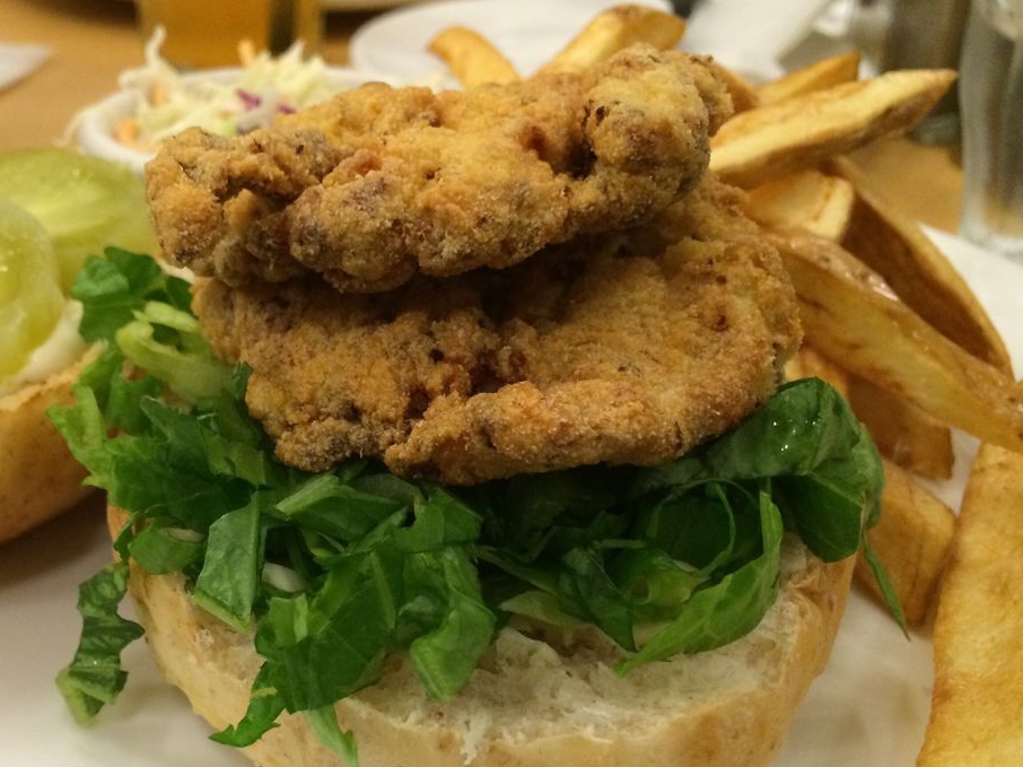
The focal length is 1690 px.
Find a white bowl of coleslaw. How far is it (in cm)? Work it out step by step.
Position in the image: (202, 101)
Endpoints: (75, 127), (373, 78)
Apparent size = sqrt((373 - 75)^2 + (127 - 78)^2) = 302 px
Real size ≈ 7.8 cm
Distance = focal length * real size / apparent size = 1690 * 7.8 / 302 = 43.6 cm
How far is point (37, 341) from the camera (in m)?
0.302
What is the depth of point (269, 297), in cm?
26.1
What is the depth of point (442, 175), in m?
0.244
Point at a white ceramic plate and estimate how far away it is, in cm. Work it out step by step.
Position in the image: (501, 27)
Endpoints: (353, 36), (776, 64)
Apparent size = sqrt((776 - 353)^2 + (64 - 36)^2) = 424 px
Real size ≈ 12.9 cm
Distance = focal length * real size / apparent size = 1690 * 12.9 / 424 = 51.4 cm
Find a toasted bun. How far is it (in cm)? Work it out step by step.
Position in the image: (536, 724)
Endpoints: (212, 724), (785, 724)
Apparent size = 785 - 212 = 573 px
Real size ≈ 8.3 cm
Distance = focal length * real size / apparent size = 1690 * 8.3 / 573 = 24.5 cm
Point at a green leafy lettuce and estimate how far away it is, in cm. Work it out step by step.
Position in the image: (420, 533)
Endpoints: (90, 481), (854, 550)
Apparent size = sqrt((854 - 90)^2 + (550 - 481)^2) = 767 px
Real size ≈ 11.5 cm
Distance = focal length * real size / apparent size = 1690 * 11.5 / 767 = 25.3 cm
